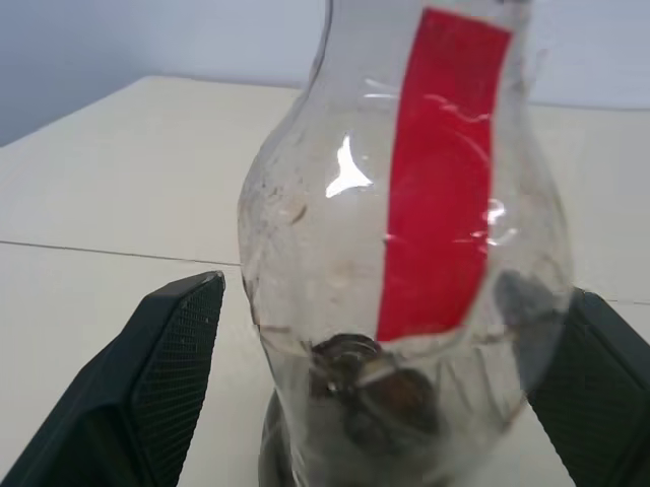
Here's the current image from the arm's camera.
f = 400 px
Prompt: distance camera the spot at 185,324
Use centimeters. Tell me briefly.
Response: Depth: 7.6 cm.

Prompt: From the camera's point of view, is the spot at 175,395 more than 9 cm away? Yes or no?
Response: no

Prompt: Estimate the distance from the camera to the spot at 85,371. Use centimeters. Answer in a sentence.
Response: Its depth is about 6.2 cm.

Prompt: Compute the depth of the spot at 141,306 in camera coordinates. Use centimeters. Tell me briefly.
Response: About 7.5 cm.

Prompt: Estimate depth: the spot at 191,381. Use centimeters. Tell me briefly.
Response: About 7.8 cm.

